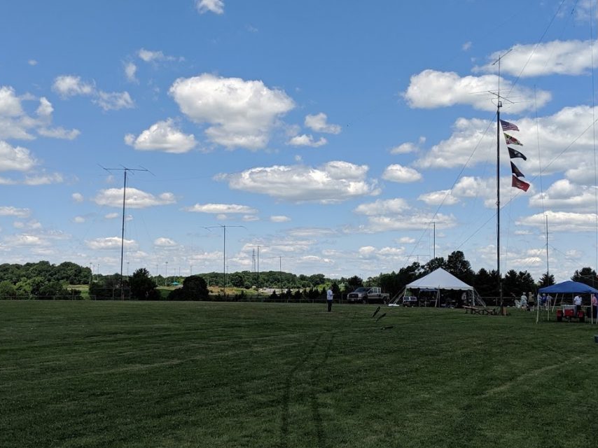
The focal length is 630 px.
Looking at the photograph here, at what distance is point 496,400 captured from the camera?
444 inches

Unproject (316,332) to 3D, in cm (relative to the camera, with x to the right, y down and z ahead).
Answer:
(66, 400, 2336)

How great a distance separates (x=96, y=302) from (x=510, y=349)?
142 feet

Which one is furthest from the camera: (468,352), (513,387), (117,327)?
(117,327)

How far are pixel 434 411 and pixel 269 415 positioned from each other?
2.68 metres

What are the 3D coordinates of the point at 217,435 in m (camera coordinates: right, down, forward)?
(-1.09, 2.81, 8.50)

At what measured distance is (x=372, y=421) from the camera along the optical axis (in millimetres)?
9396

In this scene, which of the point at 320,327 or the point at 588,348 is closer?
the point at 588,348

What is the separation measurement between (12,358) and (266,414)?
25.6 feet

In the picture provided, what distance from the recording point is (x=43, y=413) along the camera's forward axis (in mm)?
9354

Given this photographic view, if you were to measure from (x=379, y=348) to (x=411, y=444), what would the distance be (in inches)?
398

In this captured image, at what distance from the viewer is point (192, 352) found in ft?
54.4

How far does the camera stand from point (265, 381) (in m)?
12.4

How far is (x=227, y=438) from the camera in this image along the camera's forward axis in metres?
8.34

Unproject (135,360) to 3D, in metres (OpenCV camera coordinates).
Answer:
(-3.83, 3.19, 14.90)

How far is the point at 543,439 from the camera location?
342 inches

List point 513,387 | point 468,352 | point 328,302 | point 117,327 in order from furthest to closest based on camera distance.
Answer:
point 328,302 > point 117,327 > point 468,352 > point 513,387

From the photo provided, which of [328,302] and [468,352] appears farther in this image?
[328,302]

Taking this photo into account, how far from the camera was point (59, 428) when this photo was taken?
8.53 m

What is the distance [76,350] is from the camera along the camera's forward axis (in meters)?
16.4

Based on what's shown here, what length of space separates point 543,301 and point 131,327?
4792 cm

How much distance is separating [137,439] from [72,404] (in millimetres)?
2298

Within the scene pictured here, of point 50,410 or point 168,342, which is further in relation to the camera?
point 168,342
